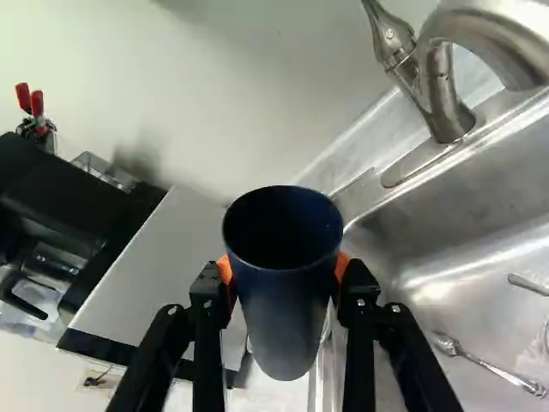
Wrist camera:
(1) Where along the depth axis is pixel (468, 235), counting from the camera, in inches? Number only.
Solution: 14.6
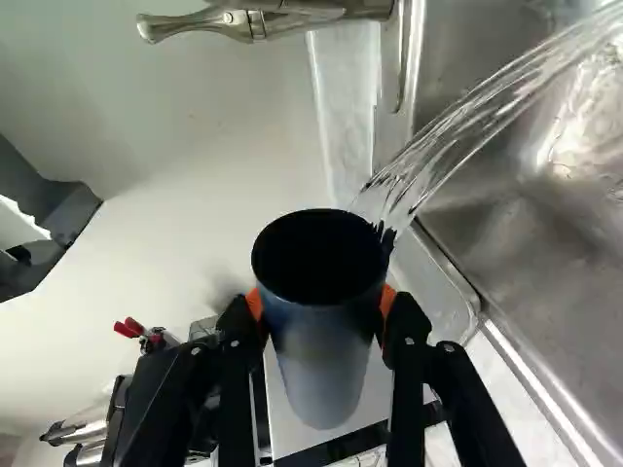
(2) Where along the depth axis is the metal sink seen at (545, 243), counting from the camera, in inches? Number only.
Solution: 11.3
